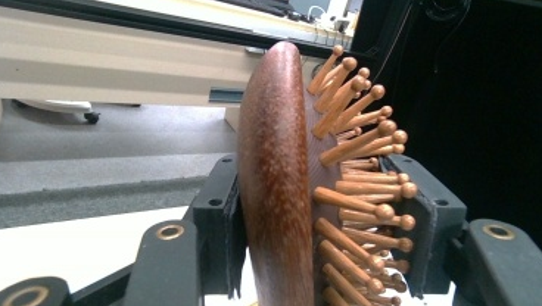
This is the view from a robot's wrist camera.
the point at (x=65, y=152) depth (from camera) - 1.39 m
depth diff the point at (x=483, y=153) - the brush at (x=279, y=187) - 1.07 m
farthest of the point at (x=340, y=244) and the point at (x=441, y=116) - the point at (x=441, y=116)
the point at (x=292, y=28) z-depth - 1.35 m
